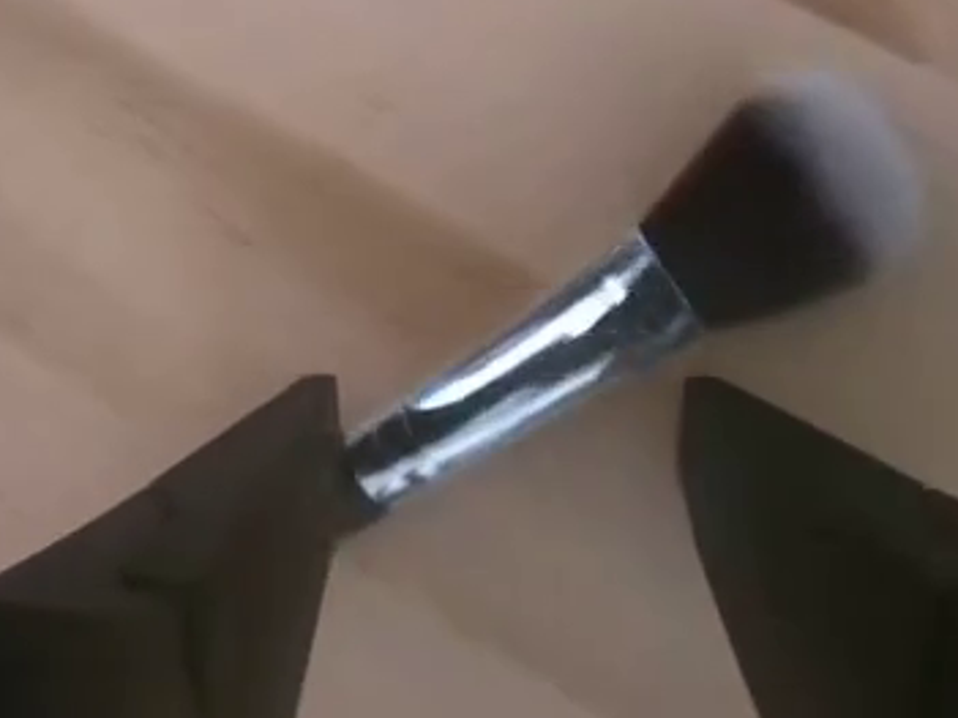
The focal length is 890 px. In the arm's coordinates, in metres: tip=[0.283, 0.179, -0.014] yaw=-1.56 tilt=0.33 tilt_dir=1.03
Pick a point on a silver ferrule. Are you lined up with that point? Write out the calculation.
Silver ferrule: at (522, 369)
Spot straight below the gripper: (520, 412)
Gap right in the picture ~ 0.002 m
Gap up in the picture ~ 0.008 m
Picture right, in the arm's axes = (cos(yaw), sin(yaw)) = (cos(-1.56), sin(-1.56)) = (0.011, -1.000)
Picture up, in the arm's axes = (-sin(yaw), cos(yaw)) = (1.000, 0.011)
Move = gap right * picture right + gap up * picture up = 0.002 * (0.011, -1.000) + 0.008 * (1.000, 0.011) = (0.008, -0.002) m
Target = tip + move = (0.283, 0.179) + (0.008, -0.002) = (0.291, 0.177) m
Distance to move = sqrt(0.008**2 + (-0.002)**2) = 0.008 m
Lined up (within 0.02 m)? 0.008 < 0.02, so yes
